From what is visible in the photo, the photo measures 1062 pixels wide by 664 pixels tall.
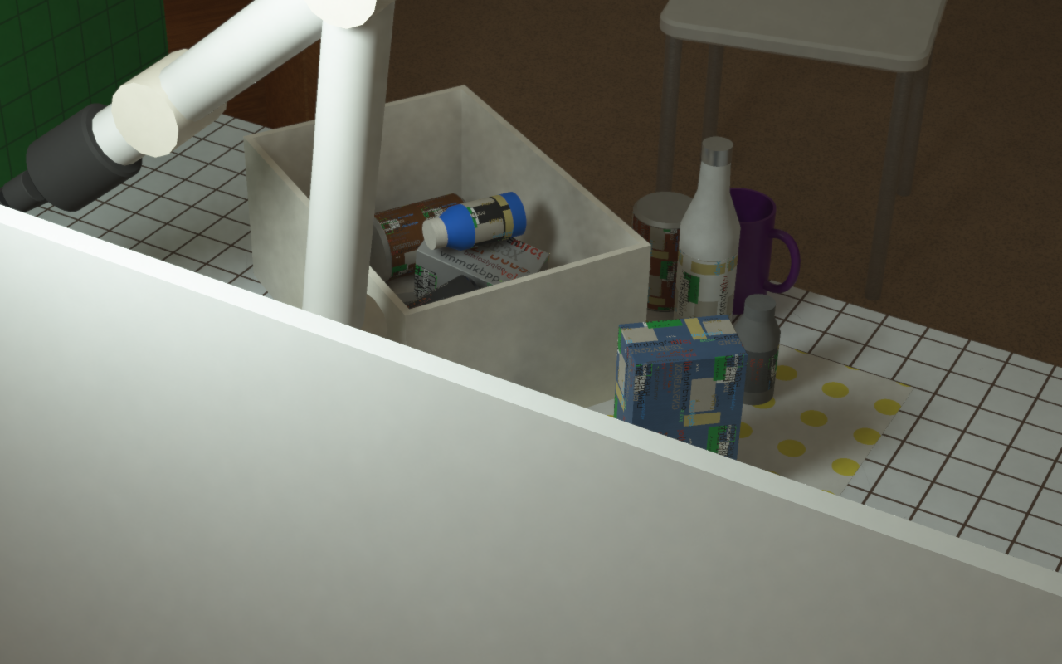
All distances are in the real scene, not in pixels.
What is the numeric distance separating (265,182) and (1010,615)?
1.022 meters

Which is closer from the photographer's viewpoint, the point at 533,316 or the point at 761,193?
the point at 533,316

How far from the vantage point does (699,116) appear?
12.131 feet

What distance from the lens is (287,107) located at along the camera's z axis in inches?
134.12

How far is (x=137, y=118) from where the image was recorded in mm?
1595

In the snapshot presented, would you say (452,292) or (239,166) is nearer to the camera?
(452,292)

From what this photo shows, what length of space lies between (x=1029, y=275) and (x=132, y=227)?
1.757 meters

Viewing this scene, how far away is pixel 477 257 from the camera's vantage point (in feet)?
6.039

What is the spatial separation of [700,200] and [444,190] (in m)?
0.370

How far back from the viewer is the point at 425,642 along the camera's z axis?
4.507 feet

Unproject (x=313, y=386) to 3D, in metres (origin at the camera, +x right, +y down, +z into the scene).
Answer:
(-0.154, 0.038, 1.296)

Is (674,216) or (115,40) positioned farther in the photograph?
(115,40)

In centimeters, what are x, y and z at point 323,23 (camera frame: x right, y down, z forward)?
(-16.1, -23.8, 141.4)

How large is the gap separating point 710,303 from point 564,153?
5.711 feet

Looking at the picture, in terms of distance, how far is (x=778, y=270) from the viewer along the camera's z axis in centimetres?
322.0

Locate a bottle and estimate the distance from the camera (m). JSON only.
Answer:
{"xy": [476, 222], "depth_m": 1.809}

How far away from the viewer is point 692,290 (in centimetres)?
184.5

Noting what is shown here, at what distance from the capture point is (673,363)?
159.1 centimetres
